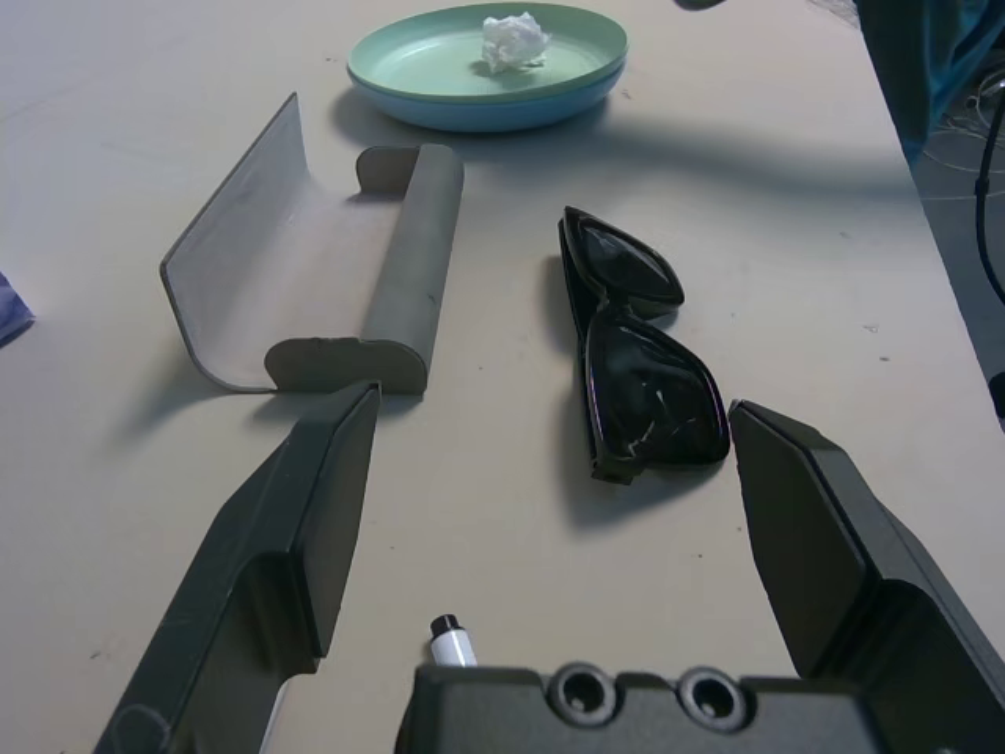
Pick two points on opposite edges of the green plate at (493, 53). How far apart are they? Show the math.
True size ~ 19.0 cm
Edges: (350, 53), (624, 53)
Size in the image = 624 - 350 = 274 px
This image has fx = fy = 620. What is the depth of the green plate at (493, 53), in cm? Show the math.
Depth = focal length * true size / size in the image = 620 * 19.0 / 274 = 43.0 cm
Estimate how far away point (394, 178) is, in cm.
33.2
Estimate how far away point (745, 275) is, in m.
0.285
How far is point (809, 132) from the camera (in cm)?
39.0
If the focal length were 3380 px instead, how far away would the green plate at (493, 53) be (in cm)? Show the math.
Depth = focal length * true size / size in the image = 3380 * 19.0 / 274 = 234.4 cm
